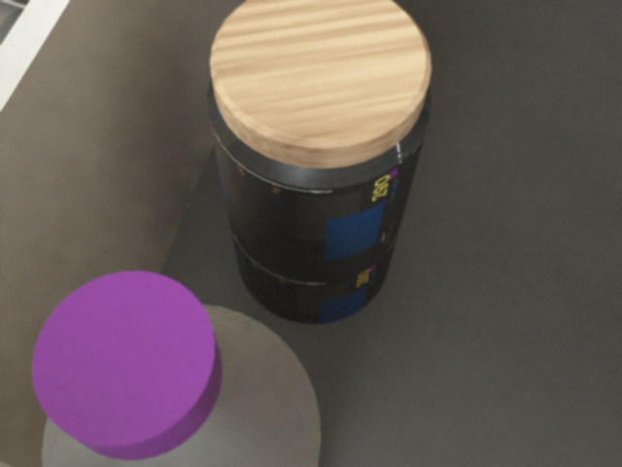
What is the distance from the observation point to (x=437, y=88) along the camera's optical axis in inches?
16.02

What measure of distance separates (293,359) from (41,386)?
7.6cm

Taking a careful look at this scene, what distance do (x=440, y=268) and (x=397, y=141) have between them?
0.146 metres

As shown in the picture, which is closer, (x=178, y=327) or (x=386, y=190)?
(x=178, y=327)

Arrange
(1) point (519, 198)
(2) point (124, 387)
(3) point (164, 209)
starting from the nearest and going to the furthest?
(2) point (124, 387) → (3) point (164, 209) → (1) point (519, 198)

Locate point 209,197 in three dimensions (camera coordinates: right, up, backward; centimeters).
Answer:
(-5.6, 1.9, -36.9)

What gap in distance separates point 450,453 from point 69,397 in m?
0.235

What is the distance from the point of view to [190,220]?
14.24 inches

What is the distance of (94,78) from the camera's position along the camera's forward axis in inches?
9.04

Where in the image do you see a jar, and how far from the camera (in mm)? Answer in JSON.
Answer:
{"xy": [317, 146], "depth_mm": 204}

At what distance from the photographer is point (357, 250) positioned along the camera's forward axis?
265 mm

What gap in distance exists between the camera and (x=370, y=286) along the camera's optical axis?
0.313m

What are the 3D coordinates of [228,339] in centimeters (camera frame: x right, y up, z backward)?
(-1.8, -2.3, -15.0)

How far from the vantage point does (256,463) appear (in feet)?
0.469

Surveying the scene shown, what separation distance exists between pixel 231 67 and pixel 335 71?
33 millimetres

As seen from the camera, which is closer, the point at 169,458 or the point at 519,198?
the point at 169,458

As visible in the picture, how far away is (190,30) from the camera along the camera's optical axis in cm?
30.7

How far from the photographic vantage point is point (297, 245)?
0.840 feet
